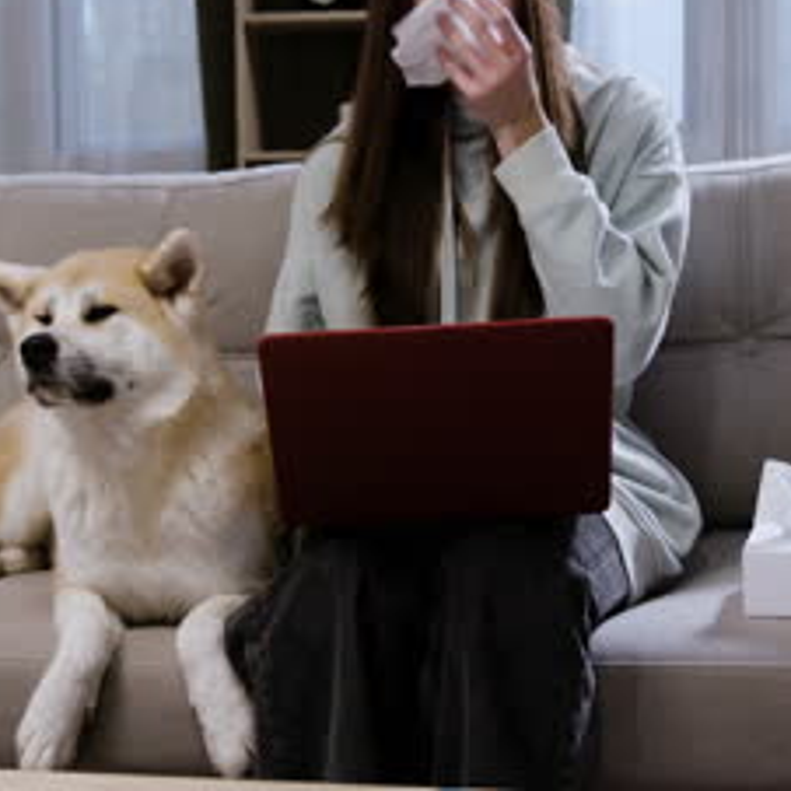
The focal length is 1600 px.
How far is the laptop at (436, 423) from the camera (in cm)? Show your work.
Edge pixels: (267, 431), (614, 411)
Physical span ≈ 27.1 cm
Span in the image = √((614 - 267)² + (431 - 411)²) = 348 px
Distance = focal length · physical span / span in the image = 1600 · 27.1 / 348 = 124.6 cm
